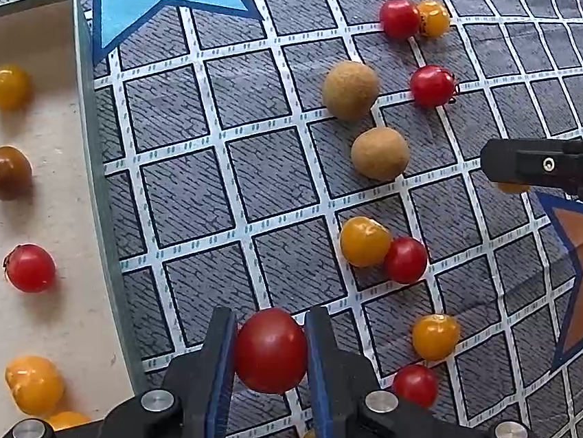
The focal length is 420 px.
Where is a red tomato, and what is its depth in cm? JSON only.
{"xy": [268, 354], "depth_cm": 10.5}
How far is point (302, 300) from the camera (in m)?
0.177
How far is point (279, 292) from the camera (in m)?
0.176
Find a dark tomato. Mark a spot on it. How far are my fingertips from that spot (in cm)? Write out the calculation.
Where the fingertips would meet: at (270, 321), depth ≈ 13.1 cm
Dark tomato: at (406, 261), depth ≈ 17.1 cm
Ahead = object depth - fingertip depth = 17.1 - 13.1 = 4.0 cm
Right of the fingertips ≈ 5.7 cm
Down from the fingertips ≈ -1.3 cm
Straight-line distance = sqrt(ahead^2 + right^2 + down^2) = sqrt(4.0^2 + 5.7^2 + (-1.3)^2) = 7.1 cm
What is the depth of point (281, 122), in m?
0.189
